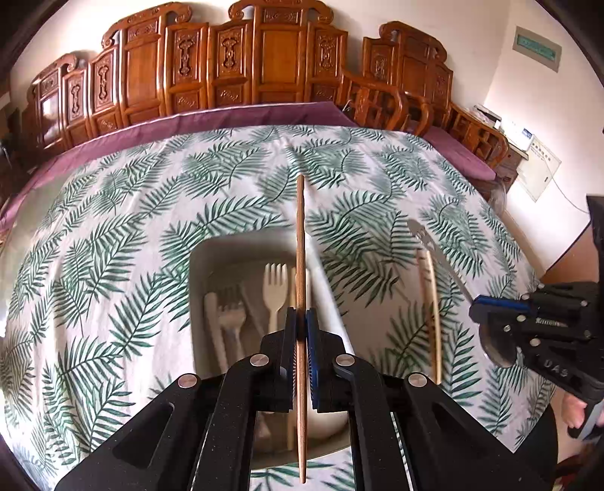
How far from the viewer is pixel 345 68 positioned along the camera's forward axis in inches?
35.57

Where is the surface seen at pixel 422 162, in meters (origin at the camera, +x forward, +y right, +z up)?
(0.510, 0.314, 0.246)

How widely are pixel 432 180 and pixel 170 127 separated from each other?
970 millimetres

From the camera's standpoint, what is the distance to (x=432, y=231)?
0.347 meters

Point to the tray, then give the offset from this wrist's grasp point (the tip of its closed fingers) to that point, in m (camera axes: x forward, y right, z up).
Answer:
(200,264), offset (0.086, -0.101, 0.027)

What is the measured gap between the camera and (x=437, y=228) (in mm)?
353

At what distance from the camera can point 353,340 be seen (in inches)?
8.94

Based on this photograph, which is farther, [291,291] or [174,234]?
[174,234]

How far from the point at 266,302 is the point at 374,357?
0.418 feet

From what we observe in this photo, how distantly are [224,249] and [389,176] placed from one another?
0.361 m

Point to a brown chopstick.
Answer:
[300,227]

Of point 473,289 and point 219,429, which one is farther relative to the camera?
point 473,289

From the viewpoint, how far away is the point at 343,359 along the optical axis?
0.261 feet

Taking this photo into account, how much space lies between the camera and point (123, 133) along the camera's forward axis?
2.384 feet

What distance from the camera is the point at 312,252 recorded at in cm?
22.8

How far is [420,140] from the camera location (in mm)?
619

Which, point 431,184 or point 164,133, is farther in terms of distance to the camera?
point 164,133

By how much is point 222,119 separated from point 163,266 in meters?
0.797

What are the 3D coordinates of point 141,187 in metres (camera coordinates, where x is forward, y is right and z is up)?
(0.334, -0.290, 0.126)
